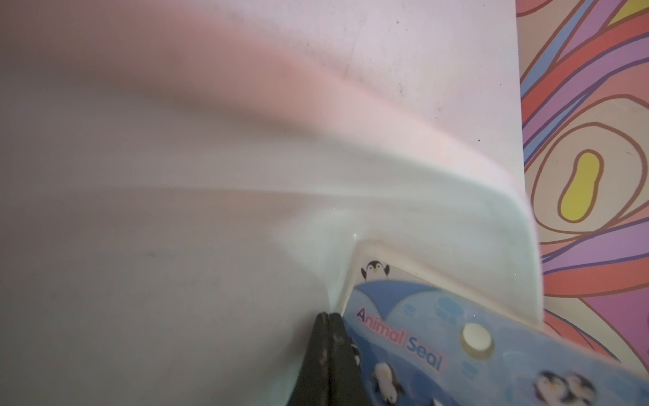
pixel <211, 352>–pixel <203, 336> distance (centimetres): 0.6
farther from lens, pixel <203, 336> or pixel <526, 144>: pixel <526, 144>
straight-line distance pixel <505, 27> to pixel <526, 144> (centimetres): 17.3
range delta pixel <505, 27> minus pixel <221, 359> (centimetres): 15.1
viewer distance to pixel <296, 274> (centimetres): 9.2
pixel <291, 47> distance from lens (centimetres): 8.5
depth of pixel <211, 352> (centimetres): 7.4
